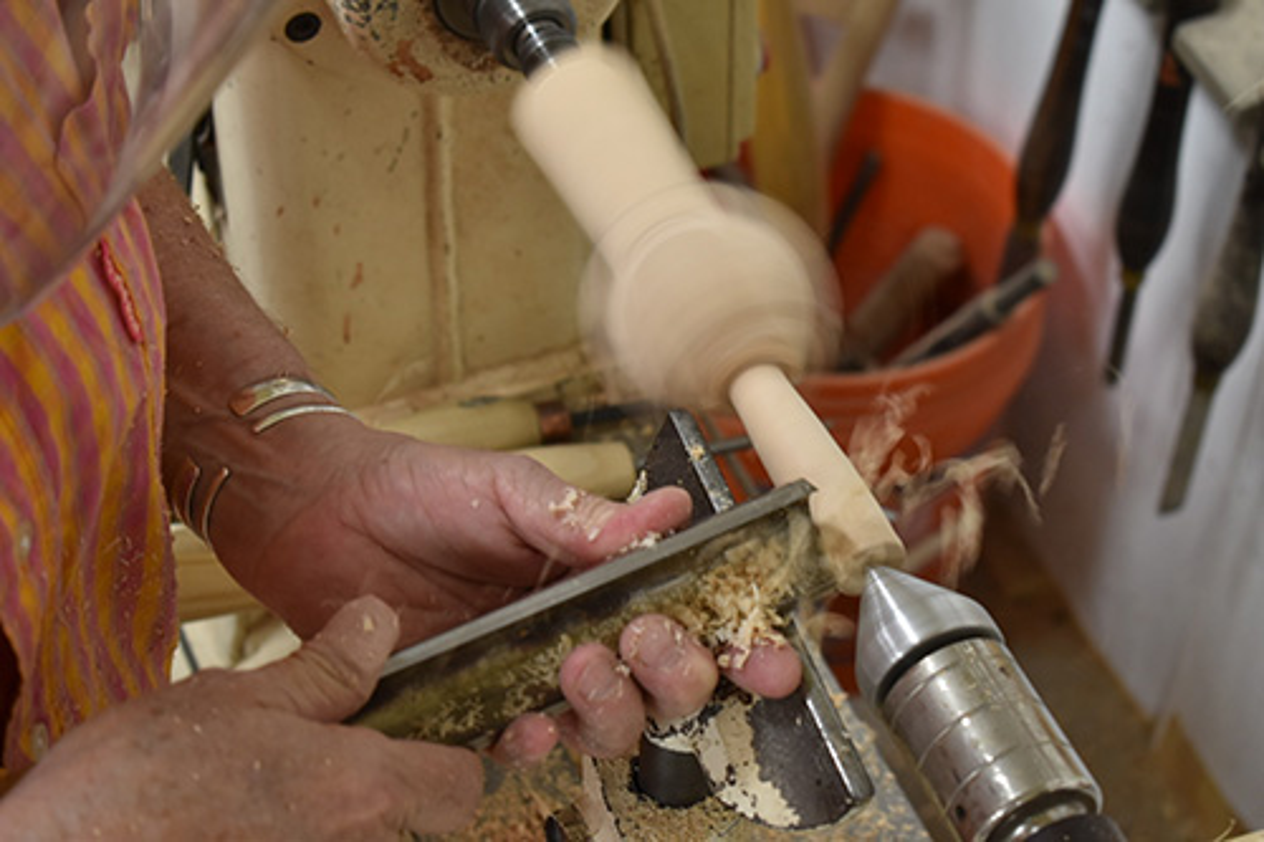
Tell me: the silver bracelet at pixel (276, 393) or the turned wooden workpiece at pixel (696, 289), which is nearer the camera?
The turned wooden workpiece, by the look of it.
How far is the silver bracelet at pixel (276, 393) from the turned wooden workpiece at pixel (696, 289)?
Best guess: 23.9 cm.
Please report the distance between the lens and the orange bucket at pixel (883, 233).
151.0 cm from the camera.
